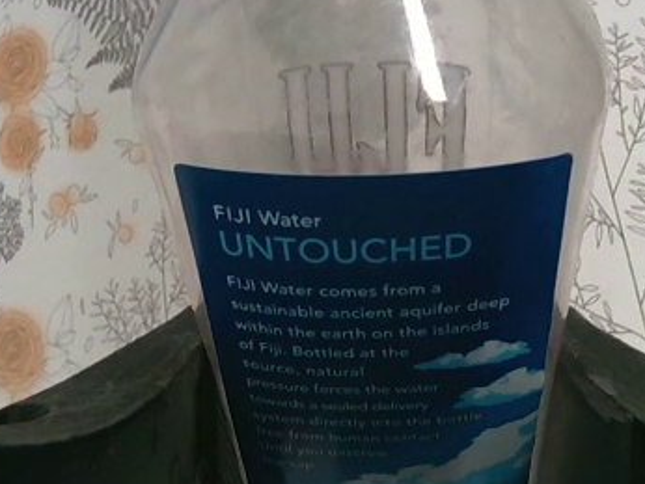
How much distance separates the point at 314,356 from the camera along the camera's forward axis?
85 millimetres

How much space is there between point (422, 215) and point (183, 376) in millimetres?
38

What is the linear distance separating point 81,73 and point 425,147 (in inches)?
13.41

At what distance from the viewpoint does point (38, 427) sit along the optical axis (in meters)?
0.073

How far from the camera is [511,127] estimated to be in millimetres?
70

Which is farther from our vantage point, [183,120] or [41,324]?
[41,324]

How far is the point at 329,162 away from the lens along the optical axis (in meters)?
0.071

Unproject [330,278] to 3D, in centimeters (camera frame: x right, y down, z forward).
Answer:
(0.1, 0.4, 7.8)

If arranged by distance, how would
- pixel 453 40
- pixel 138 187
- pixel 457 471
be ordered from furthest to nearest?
pixel 138 187 > pixel 457 471 > pixel 453 40

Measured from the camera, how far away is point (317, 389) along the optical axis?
0.089 m

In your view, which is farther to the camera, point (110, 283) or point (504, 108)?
point (110, 283)

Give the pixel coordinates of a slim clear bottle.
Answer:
(386, 298)

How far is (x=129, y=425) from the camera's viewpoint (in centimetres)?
7.5

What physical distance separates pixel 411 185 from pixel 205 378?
0.041 m

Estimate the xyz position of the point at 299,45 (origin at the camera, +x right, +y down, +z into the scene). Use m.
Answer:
(-0.002, -0.019, 0.071)

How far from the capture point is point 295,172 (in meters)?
0.072

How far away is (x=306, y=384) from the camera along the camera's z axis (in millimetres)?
88

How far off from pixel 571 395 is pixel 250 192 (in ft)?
0.144
